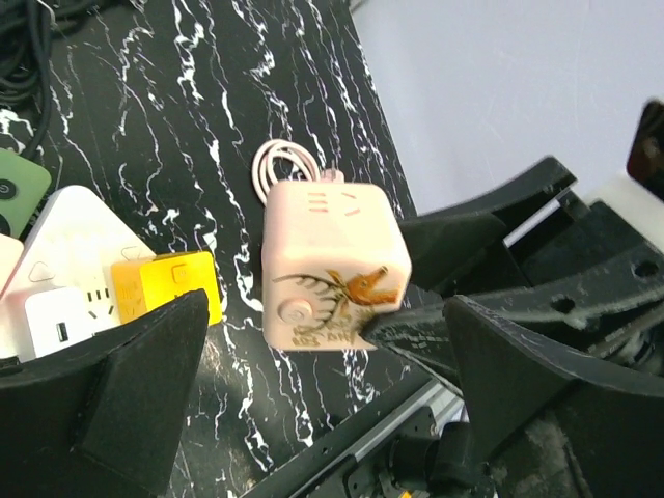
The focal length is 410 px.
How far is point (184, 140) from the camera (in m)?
0.445
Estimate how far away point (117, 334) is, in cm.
10.0
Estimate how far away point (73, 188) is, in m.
0.308
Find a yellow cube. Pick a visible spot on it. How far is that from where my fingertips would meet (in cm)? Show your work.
Where the fingertips would meet: pixel (328, 305), depth ≈ 14.9 cm
Yellow cube: pixel (148, 282), depth ≈ 28.9 cm
Forward = object depth − fingertip depth = 28.9 − 14.9 = 14.0 cm
Right of the fingertips ≈ -13.1 cm
Down from the fingertips ≈ 0.2 cm
Straight-line distance = √(forward² + right² + down²) = √(14.0² + (-13.1)² + 0.2²) = 19.2 cm
